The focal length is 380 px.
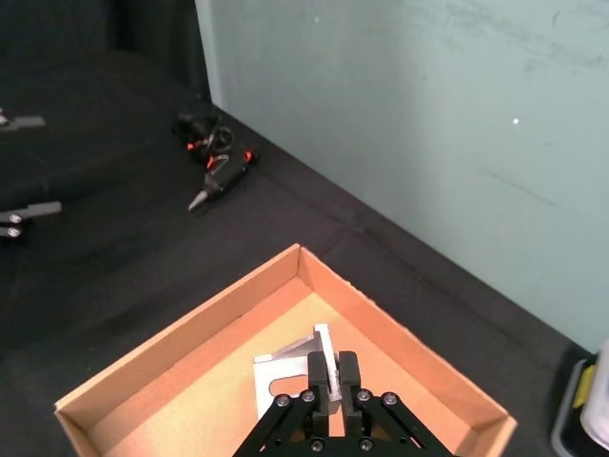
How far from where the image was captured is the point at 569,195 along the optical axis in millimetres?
514

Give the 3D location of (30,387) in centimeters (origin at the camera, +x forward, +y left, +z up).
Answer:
(25.8, 19.0, -11.0)

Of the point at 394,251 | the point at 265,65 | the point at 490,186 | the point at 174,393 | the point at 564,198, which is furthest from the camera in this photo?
the point at 265,65

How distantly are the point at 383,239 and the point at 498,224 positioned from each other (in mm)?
326

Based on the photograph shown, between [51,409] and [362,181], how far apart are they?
0.661 metres

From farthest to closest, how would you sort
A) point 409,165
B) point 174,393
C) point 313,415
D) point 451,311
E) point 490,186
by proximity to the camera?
point 409,165 > point 490,186 > point 451,311 > point 174,393 > point 313,415

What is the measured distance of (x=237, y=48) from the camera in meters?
0.890

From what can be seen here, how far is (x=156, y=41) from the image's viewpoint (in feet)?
2.644

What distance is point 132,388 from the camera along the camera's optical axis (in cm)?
25.5

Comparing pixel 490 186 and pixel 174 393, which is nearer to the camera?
pixel 174 393

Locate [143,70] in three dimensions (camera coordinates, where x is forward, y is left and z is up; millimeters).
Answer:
(608, 262, 259)

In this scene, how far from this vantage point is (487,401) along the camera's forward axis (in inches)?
9.64

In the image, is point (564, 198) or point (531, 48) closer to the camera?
point (531, 48)

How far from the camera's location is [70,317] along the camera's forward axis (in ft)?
0.978

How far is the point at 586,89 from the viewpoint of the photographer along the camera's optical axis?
0.447m

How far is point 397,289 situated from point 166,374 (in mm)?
208

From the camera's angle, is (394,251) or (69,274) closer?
(69,274)

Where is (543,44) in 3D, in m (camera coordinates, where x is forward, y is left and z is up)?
(0.457, -0.295, 0.228)

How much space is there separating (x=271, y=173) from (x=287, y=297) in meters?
0.178

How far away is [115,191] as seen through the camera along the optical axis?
405mm

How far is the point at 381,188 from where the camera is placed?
76.7 cm

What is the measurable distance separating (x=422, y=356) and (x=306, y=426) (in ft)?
0.552

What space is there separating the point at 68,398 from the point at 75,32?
70.5cm
